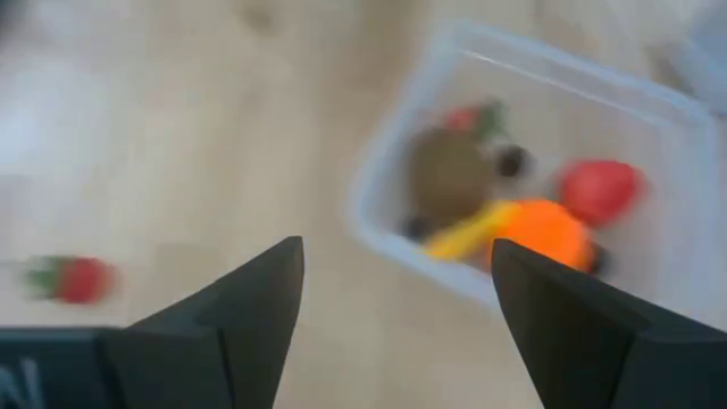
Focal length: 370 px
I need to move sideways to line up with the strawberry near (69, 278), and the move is one hundred ninety-two millimetres to the left.
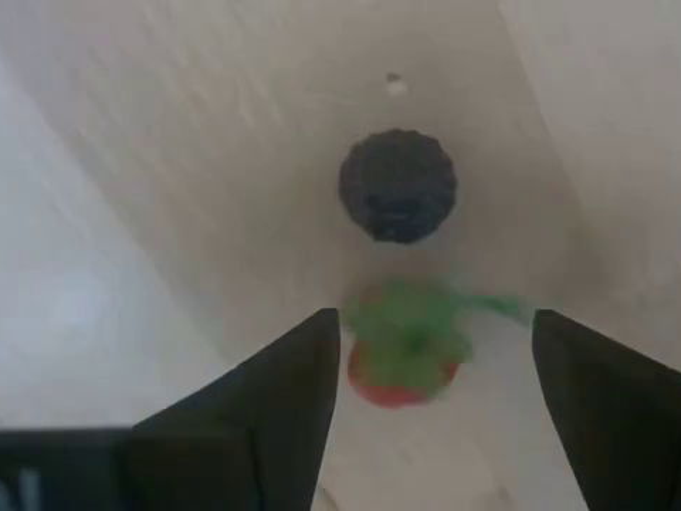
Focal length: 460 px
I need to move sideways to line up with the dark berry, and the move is twelve millimetres to the left.
